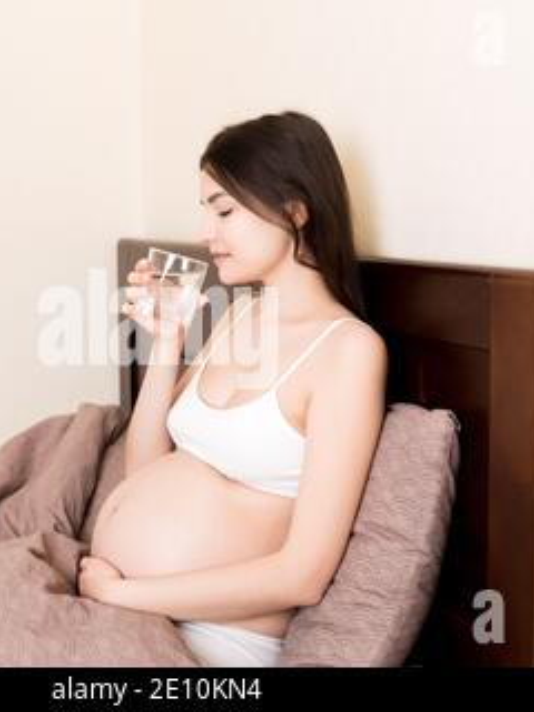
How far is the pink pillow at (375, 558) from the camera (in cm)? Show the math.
Opposite edges: (452, 412), (335, 667)
Actual size: about 31.4 cm
Size in pixels = sqrt((452 - 335)^2 + (667 - 412)^2) = 281 px
Focal length: about 1150 px
Distance from the camera = focal length * actual size / size in pixels = 1150 * 31.4 / 281 = 128.5 cm
